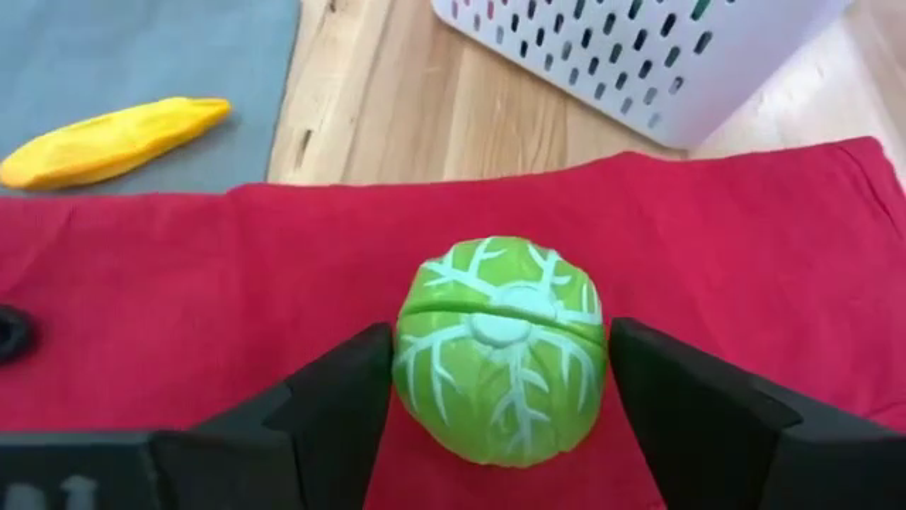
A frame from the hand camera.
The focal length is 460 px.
Is the grey cloth at (99, 55) on the left or right of the gripper as seen in the photo? Tell me briefly.

Hmm, left.

Is the tool tip left of the red cloth at (193, 291)? Answer yes or no.

no

how far ahead of the gripper tips is the red cloth at (193, 291) along its axis
I need it in millimeters. Answer in a sentence.

It's 17 mm.

wrist view, fingers at the grey cloth at (99, 55), up or down? Tell me briefly.

Up, in the camera frame.

How far forward is the grey cloth at (99, 55), measured from the fingertips along where the gripper points, in millimeters? Answer in a sentence.

I'd say 84 mm.

